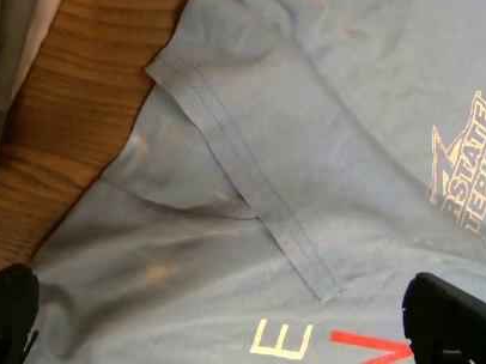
From the hand's current position, the grey garment at (178, 278) is to the left.
In the pointing direction, the distance still to close between the jaws and the grey garment at (178, 278) is 8.9 cm.
